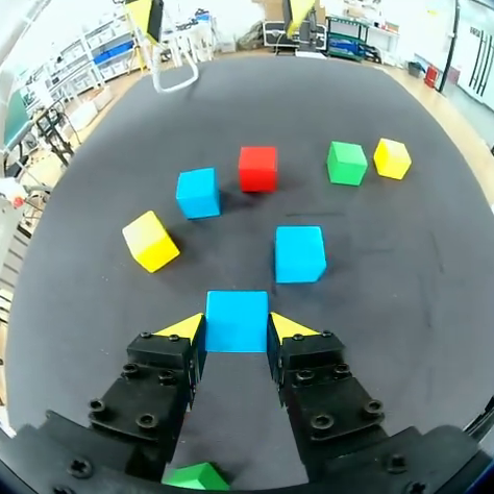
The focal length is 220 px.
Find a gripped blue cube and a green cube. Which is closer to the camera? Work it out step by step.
Gripped blue cube: at (236, 314), depth ≈ 9.5 cm
Green cube: at (347, 163), depth ≈ 17.1 cm
Depths: 9.5 < 17.1
Closer to the camera: gripped blue cube
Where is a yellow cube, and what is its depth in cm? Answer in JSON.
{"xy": [150, 244], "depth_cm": 14.7}
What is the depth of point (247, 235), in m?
0.178
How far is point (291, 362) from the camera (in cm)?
6.5
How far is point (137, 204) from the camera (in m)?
0.206
